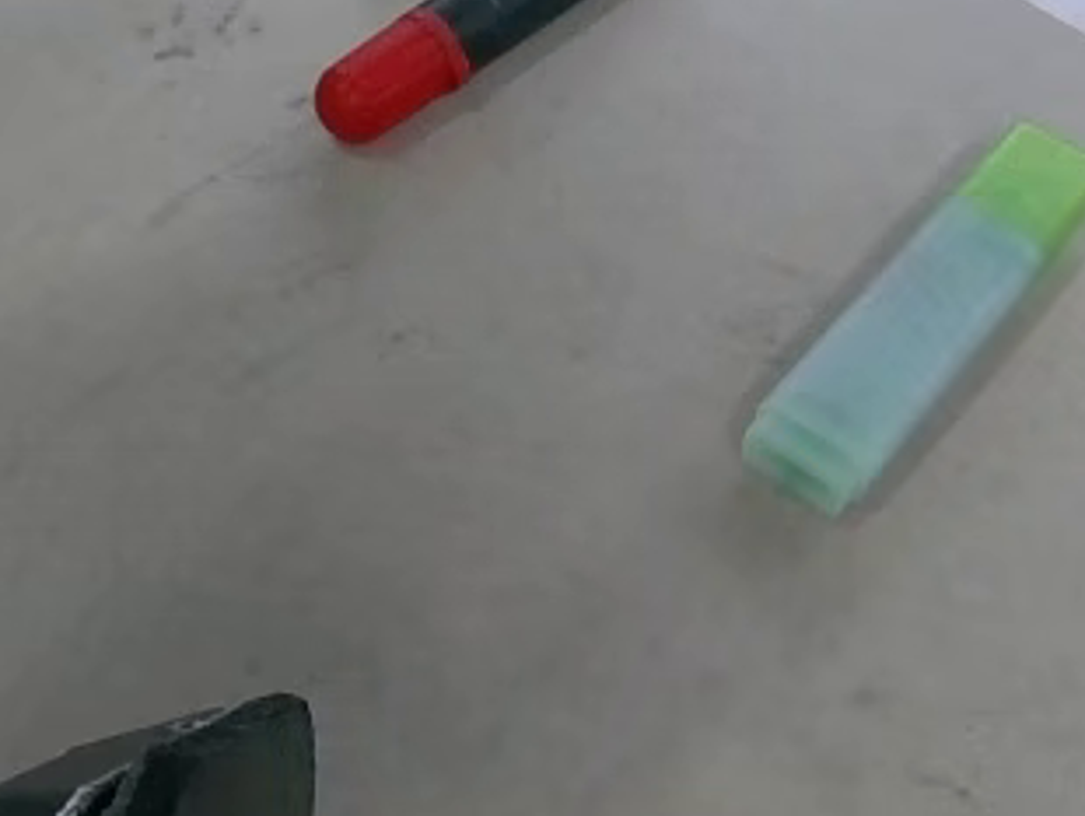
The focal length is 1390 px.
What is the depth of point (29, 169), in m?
0.23
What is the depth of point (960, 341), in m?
0.23
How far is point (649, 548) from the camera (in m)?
0.21
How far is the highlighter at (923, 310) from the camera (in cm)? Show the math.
True size ≈ 2.2 cm
Endpoints: (881, 274), (978, 359)
Apparent size = √((978 − 881)² + (359 − 274)²) = 129 px
Depth = focal length × true size ÷ apparent size = 1390 × 2.2 ÷ 129 = 23.7 cm
